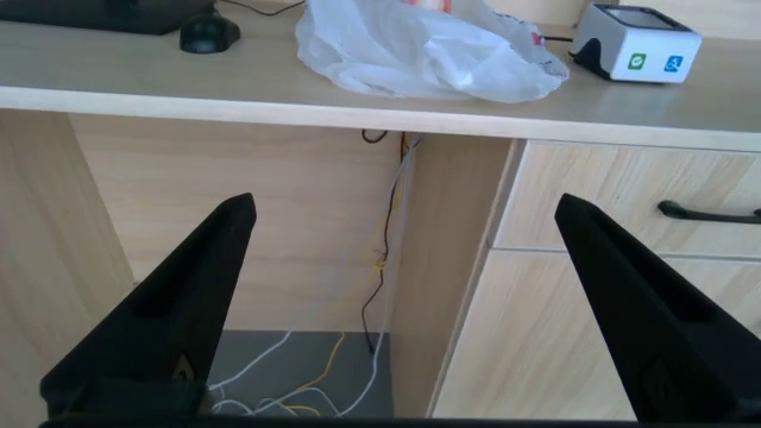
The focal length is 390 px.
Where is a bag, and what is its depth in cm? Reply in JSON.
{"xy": [415, 54], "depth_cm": 29.9}
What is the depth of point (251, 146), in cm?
83.0
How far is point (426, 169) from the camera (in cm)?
72.5
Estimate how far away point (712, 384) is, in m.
0.066
